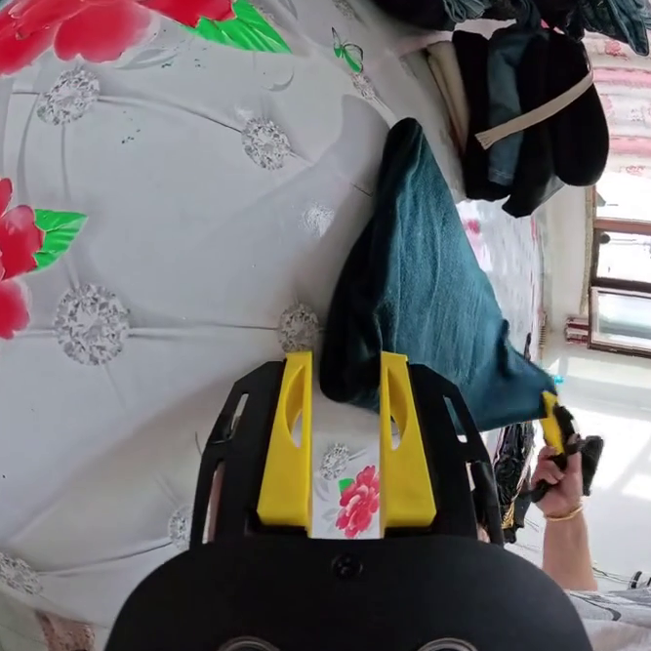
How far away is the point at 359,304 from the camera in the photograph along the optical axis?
0.743 feet

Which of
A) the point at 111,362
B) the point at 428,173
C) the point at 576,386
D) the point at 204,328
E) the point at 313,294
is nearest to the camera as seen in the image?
the point at 111,362

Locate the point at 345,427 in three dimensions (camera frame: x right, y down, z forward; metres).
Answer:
(0.019, 0.105, 0.269)

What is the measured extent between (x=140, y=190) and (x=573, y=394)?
3.284 m

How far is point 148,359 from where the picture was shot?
0.474 ft

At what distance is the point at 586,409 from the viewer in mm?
1818

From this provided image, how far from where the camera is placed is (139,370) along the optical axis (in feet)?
0.459

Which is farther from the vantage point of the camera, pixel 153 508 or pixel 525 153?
pixel 525 153

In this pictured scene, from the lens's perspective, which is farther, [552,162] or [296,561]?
[552,162]

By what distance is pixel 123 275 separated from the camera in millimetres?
133

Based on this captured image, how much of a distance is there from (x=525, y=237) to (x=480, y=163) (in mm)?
1089

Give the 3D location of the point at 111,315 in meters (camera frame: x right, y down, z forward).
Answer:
(-0.120, -0.008, 0.129)

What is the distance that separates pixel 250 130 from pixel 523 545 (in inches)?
114.48

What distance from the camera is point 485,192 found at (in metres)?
0.465

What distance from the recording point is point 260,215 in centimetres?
19.1

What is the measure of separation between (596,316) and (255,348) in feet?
11.024

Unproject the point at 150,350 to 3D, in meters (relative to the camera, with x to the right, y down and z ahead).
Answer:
(-0.104, 0.013, 0.145)

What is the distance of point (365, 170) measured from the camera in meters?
0.266

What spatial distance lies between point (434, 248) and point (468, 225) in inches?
10.03

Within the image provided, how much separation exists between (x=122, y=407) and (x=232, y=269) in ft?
0.366

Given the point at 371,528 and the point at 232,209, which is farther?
the point at 371,528

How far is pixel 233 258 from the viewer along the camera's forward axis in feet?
0.595

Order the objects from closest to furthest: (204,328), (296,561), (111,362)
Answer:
(296,561) < (111,362) < (204,328)
